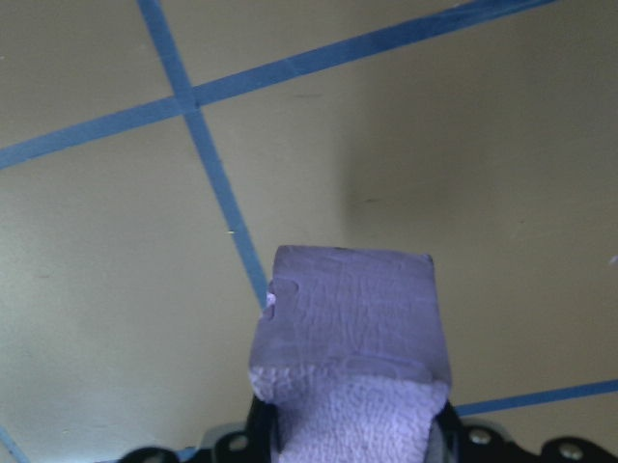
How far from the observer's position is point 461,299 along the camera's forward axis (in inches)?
9.96

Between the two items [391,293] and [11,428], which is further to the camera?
[11,428]

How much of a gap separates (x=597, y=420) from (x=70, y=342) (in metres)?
0.339

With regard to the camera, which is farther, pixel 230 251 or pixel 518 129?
pixel 230 251

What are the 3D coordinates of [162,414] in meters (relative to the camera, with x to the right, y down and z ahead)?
(-0.102, 0.125, 0.303)

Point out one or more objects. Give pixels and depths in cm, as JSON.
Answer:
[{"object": "block", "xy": [352, 352], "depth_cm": 12.4}]

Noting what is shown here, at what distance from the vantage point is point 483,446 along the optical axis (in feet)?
0.353

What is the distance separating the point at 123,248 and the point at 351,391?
6.97 inches

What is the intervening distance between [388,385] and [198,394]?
0.209 meters

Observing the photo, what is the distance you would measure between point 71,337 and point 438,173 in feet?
0.791

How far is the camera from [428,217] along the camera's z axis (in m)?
0.233

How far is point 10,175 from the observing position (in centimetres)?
23.6

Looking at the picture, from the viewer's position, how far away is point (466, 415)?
28.8 cm

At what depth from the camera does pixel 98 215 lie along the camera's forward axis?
24.3 centimetres

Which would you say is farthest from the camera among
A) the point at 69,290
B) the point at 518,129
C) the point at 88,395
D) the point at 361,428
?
the point at 88,395

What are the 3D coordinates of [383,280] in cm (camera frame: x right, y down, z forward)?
(2.3, 1.6, 14.5)

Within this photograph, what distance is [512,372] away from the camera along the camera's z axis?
272mm

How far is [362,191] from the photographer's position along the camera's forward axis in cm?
23.0
